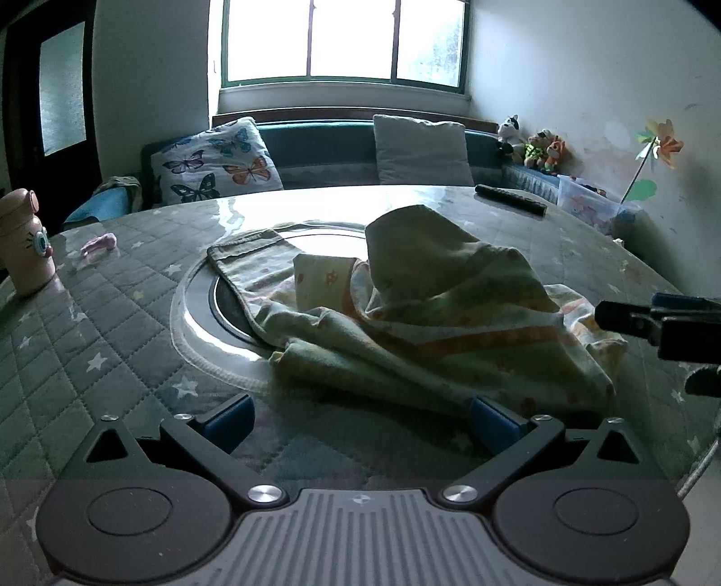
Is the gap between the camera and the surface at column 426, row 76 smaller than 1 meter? Nope.
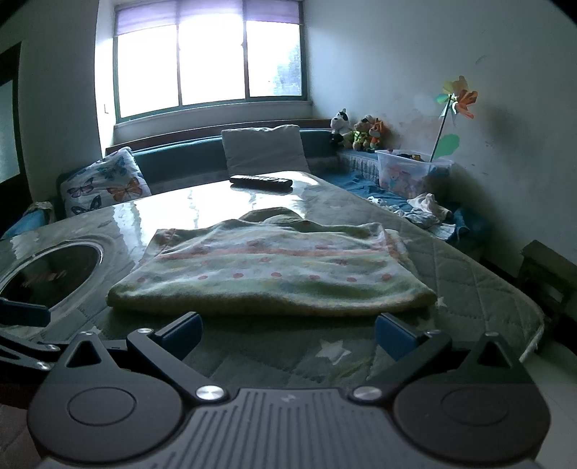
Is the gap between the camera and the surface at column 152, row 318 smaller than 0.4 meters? Yep.
